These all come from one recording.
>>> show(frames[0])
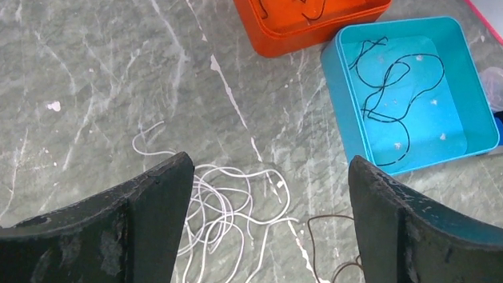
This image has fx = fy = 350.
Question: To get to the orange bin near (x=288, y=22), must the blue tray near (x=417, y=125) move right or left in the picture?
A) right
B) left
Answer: B) left

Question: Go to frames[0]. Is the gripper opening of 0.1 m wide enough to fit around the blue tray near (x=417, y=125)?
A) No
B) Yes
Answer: A) No

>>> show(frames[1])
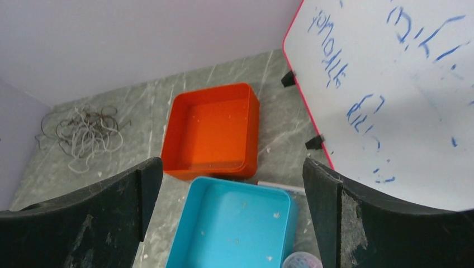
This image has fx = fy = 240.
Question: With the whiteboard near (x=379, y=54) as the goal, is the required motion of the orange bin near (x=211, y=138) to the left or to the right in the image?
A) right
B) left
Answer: A) right

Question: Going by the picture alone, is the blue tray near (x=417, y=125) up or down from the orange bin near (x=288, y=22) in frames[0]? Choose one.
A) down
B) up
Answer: A) down

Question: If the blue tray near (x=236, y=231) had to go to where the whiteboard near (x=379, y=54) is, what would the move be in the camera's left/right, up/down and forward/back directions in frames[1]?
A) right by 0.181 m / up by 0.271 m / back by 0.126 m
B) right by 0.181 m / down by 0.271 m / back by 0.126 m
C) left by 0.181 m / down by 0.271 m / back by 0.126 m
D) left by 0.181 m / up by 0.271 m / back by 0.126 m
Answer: A) right by 0.181 m / up by 0.271 m / back by 0.126 m

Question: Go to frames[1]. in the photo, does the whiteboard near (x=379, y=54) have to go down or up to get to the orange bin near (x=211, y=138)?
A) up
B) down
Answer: B) down

